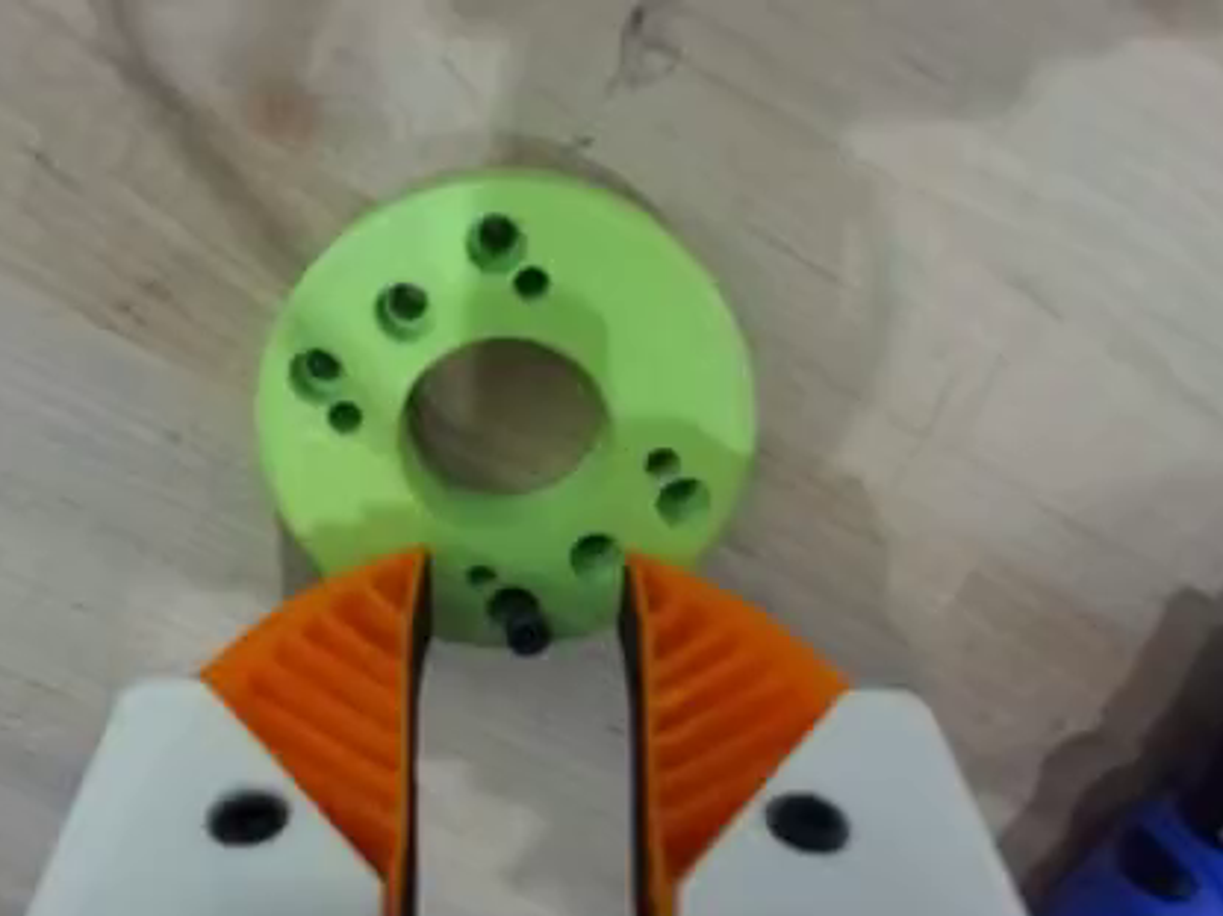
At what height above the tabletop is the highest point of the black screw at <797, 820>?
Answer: 0.126 m
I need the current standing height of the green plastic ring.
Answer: 0.025 m
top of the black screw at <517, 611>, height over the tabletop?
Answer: 0.028 m
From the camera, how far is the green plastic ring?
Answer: 0.177 m
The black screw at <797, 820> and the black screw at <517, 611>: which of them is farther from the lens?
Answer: The black screw at <517, 611>
